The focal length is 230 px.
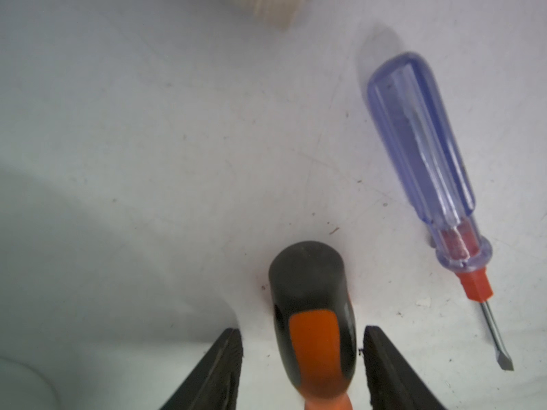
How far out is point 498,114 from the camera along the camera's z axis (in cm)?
8.4

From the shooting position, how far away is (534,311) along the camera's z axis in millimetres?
118

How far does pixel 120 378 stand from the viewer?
0.100 m

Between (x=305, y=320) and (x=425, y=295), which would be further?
(x=425, y=295)

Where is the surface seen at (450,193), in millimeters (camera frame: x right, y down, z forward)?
(64, -4, 78)

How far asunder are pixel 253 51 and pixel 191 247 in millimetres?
65

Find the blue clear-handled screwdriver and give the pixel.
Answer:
(425,148)

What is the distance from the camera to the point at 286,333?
0.075 meters

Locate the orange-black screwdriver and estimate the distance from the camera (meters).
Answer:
(311,318), 0.070 meters

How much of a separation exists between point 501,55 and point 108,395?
0.650ft

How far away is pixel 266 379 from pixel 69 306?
84 mm

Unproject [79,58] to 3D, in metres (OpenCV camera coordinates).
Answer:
(-0.052, -0.037, 0.067)

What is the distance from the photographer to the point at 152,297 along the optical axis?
0.300 ft

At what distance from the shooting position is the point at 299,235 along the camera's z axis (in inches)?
3.56

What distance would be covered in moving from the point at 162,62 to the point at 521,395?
0.263m

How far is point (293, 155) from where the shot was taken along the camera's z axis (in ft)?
0.266

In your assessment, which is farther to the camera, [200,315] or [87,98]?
[200,315]

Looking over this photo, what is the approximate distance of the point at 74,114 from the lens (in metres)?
0.071

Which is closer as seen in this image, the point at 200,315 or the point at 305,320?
the point at 305,320
